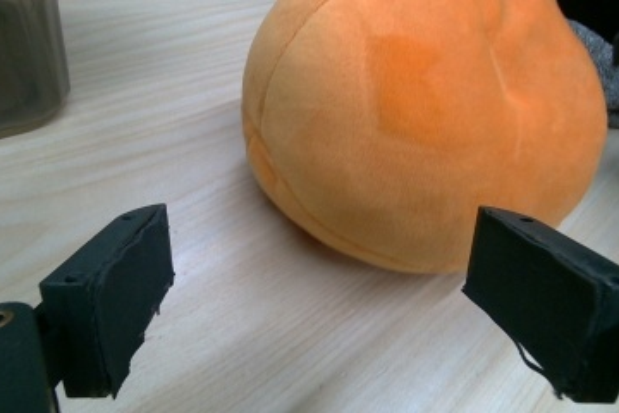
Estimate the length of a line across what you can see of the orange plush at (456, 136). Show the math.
Physical size ≈ 13.7 cm
Edge pixels: (246, 136), (604, 136)
Size in pixels = 604 − 246 = 358 px
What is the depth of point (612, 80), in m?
0.29
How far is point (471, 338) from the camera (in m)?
0.15
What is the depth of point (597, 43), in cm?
29.6
